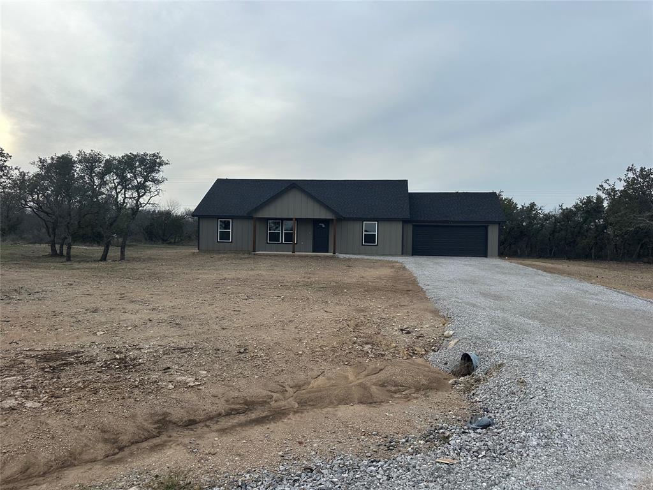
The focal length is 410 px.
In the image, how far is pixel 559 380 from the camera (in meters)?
4.37

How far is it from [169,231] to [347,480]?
34636 mm

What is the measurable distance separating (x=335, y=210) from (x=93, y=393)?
1876cm

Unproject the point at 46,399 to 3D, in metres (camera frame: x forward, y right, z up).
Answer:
(4.01, -2.77, -1.52)

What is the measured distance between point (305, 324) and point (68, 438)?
3.94m

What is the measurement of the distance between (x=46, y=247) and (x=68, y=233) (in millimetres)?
11872

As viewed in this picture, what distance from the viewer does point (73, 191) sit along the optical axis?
19.1m

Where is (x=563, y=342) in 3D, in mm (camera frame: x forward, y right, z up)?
(5785, 3379, -1387)

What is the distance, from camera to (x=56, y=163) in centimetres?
1866

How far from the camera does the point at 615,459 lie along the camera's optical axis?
2.99 metres

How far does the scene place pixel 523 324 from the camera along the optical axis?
6.80 meters

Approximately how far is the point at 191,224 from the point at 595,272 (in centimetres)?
3214

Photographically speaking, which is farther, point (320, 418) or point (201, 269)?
point (201, 269)

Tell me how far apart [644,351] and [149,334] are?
6.98 m

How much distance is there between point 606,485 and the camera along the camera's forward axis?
8.84ft

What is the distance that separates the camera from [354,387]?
179 inches

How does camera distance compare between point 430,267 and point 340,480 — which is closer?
point 340,480

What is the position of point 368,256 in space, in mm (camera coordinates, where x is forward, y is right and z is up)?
(21375, 2235, -622)

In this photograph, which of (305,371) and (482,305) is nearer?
(305,371)

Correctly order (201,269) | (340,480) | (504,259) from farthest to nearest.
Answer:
1. (504,259)
2. (201,269)
3. (340,480)

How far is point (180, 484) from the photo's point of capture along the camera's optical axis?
2.83 m

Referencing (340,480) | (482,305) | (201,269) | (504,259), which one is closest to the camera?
(340,480)

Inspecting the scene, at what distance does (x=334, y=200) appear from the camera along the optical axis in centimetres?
2427
